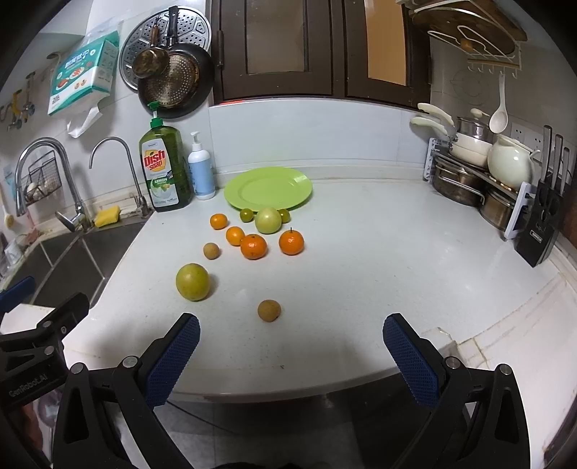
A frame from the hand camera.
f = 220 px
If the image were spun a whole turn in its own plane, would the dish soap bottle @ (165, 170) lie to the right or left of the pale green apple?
left

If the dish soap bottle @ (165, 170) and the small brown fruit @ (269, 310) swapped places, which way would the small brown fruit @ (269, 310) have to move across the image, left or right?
left

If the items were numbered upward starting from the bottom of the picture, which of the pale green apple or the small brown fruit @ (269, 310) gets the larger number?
the pale green apple

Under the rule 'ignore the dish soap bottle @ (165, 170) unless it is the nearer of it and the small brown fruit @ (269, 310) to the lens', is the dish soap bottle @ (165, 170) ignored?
yes

